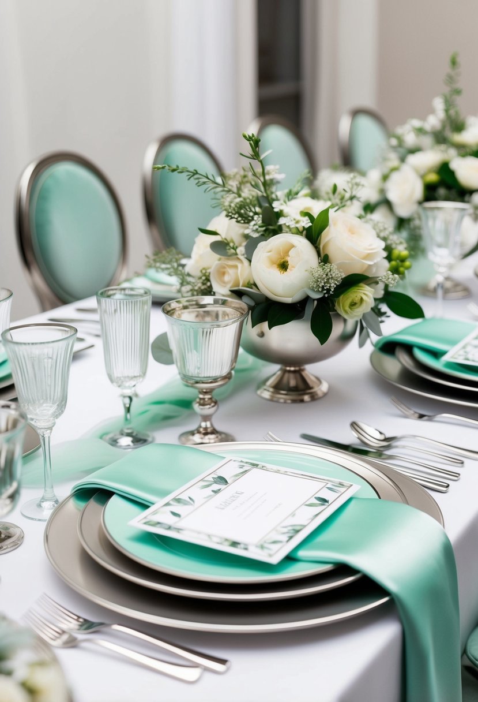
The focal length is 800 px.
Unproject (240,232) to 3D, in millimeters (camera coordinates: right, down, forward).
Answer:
(2, -159, 1076)

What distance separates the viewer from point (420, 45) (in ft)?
15.3

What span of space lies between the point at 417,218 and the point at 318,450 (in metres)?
1.02

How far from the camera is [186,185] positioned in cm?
227

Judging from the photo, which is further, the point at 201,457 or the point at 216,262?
the point at 216,262

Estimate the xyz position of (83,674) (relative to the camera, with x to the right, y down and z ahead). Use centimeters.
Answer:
(-11, 23, 57)

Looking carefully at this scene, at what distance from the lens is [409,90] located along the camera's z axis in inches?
188

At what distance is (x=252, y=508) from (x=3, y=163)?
244cm

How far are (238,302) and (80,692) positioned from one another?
516 millimetres

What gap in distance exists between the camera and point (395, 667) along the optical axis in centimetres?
63

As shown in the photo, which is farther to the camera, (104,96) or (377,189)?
(104,96)

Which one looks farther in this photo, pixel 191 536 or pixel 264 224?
pixel 264 224

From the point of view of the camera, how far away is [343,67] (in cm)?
446

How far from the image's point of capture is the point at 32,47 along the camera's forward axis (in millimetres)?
2848

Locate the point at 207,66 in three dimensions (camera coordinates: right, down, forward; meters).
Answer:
(-0.13, -1.19, 3.35)

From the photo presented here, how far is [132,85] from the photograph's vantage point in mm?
3328

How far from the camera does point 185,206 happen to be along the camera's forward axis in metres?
2.27

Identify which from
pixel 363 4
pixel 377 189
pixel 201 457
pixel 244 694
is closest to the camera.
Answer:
pixel 244 694

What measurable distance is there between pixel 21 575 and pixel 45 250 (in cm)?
130

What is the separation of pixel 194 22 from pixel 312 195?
2159 millimetres

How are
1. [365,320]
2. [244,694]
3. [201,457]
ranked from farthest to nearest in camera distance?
[365,320]
[201,457]
[244,694]

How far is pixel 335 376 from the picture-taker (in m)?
1.19

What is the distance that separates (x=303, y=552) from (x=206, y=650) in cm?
11
